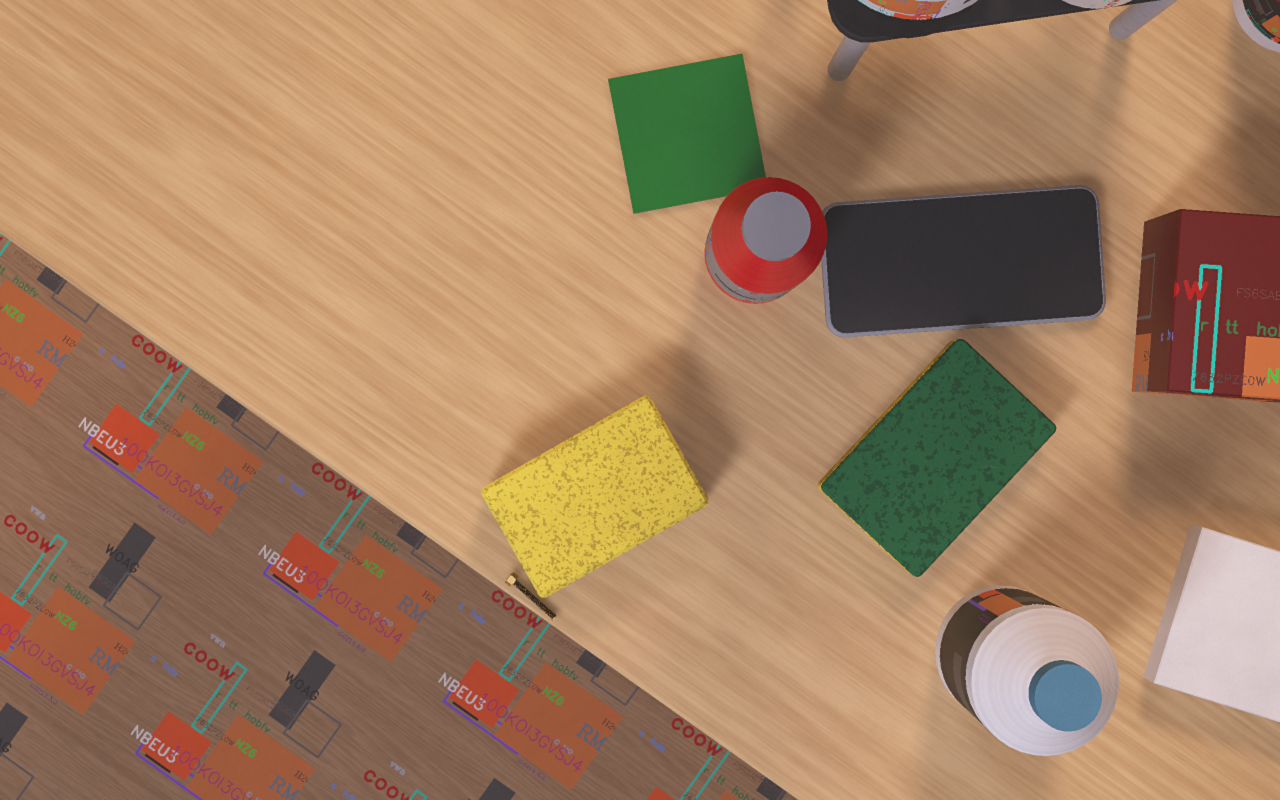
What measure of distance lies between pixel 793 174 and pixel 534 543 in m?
0.24

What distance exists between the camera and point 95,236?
0.95 metres

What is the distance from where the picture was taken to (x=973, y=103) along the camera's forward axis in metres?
0.95

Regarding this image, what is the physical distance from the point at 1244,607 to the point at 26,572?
115.8 centimetres

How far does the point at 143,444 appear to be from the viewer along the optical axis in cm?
167.6

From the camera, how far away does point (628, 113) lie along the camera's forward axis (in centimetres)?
94.7

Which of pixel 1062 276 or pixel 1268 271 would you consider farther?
pixel 1062 276

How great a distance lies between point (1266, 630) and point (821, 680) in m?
0.23

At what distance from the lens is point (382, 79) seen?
3.117ft

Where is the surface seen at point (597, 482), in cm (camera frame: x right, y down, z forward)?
(-2.2, 4.2, 91.2)

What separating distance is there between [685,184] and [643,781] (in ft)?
2.84

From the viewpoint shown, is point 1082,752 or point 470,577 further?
point 470,577

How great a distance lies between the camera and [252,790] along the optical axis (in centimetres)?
167.6

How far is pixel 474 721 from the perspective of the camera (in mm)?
1676

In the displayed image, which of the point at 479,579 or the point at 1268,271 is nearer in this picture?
the point at 1268,271

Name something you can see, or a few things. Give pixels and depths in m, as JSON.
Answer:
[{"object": "tile", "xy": [686, 132], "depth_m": 0.947}, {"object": "phone", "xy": [963, 261], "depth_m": 0.942}]

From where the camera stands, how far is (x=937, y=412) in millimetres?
926

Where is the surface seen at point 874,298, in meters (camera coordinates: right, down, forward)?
(0.123, -0.053, 0.942)
